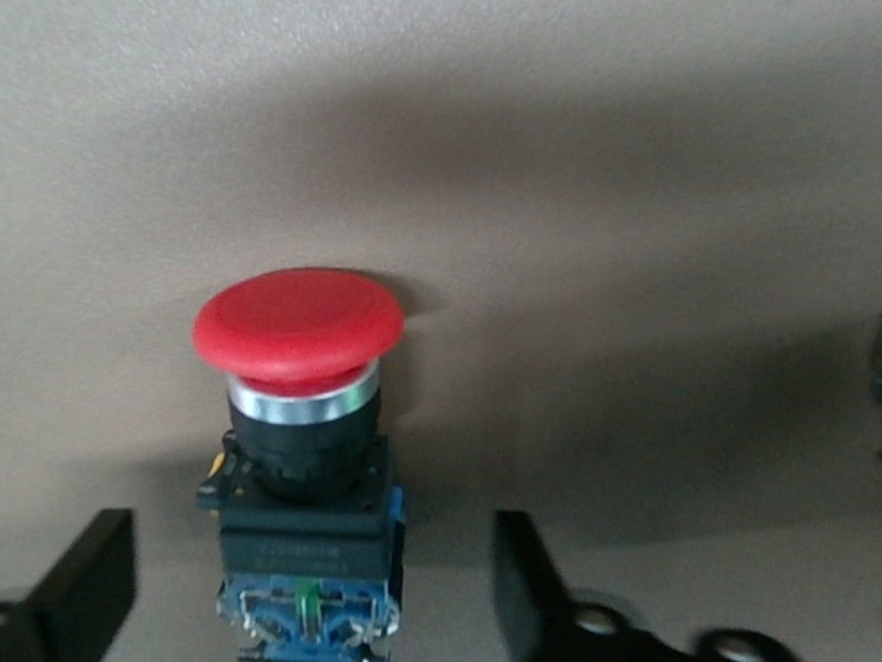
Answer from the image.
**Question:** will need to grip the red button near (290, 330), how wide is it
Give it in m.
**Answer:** ~0.039 m

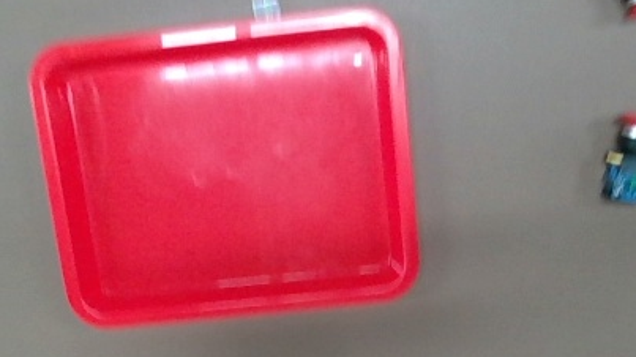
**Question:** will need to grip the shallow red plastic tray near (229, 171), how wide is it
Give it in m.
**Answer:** ~0.329 m

